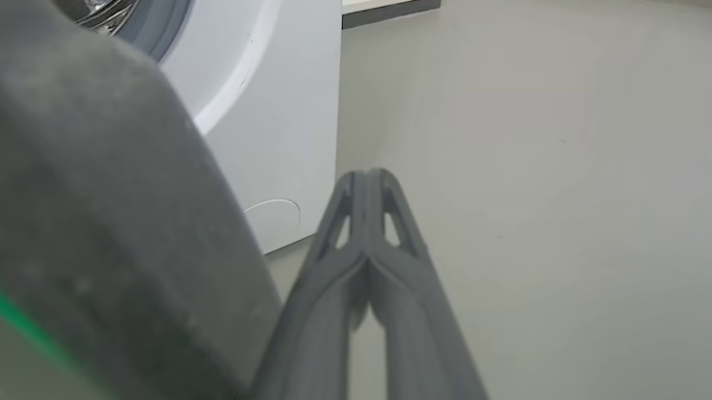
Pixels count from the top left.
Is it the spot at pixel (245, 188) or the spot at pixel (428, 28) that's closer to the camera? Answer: spot at pixel (245, 188)
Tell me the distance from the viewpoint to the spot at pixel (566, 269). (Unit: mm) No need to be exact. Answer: 742
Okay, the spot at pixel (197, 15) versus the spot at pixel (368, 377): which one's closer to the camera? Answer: spot at pixel (197, 15)
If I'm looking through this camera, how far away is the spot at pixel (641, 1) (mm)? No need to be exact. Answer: 1440
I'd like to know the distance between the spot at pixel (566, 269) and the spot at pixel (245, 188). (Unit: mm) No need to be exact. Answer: 509
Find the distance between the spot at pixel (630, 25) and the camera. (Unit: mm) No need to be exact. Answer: 1312
